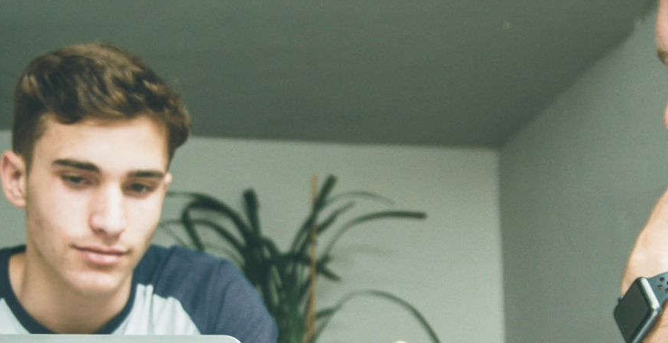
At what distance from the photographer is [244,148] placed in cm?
455

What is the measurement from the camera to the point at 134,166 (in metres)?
1.92

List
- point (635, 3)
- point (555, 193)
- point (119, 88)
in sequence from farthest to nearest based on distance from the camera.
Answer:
point (555, 193) → point (635, 3) → point (119, 88)

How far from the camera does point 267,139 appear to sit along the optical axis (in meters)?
4.55

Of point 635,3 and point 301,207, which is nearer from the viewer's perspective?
point 635,3

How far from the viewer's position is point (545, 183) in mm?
4137

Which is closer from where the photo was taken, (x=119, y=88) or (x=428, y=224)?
(x=119, y=88)

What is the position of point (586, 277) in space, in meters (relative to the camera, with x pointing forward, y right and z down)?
(3.66, 0.94, 0.39)

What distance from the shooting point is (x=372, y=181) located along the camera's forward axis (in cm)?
465

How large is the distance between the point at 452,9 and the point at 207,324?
1841mm

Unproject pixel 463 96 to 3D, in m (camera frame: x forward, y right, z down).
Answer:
(4.20, 0.54, -0.31)

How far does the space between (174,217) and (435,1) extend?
5.38ft

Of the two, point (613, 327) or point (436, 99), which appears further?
point (436, 99)

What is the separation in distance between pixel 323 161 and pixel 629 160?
1.67 meters

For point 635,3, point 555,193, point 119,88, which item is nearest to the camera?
point 119,88

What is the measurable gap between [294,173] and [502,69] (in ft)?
3.72

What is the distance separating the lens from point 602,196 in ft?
11.7

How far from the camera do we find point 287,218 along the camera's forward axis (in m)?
4.53

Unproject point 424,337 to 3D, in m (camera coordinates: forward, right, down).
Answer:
(4.59, 0.42, 0.77)

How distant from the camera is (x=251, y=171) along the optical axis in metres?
4.54

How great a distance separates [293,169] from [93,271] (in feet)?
8.97

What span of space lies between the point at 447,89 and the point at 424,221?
2.67 feet

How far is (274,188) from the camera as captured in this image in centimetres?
455
